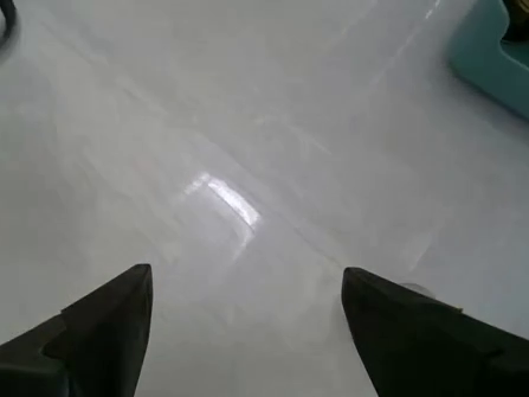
Question: Where's the teal bin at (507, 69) relative to the claw, left or right? Format: JSON
Answer: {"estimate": "right"}

Question: Homework: given the wrist camera view, must the robot's hand move up or down to point directly at the teal bin? Format: JSON
Answer: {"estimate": "up"}

Question: What forward advance puts the fingertips level with the teal bin, in inches? Format: JSON
Answer: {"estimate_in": 8.5}

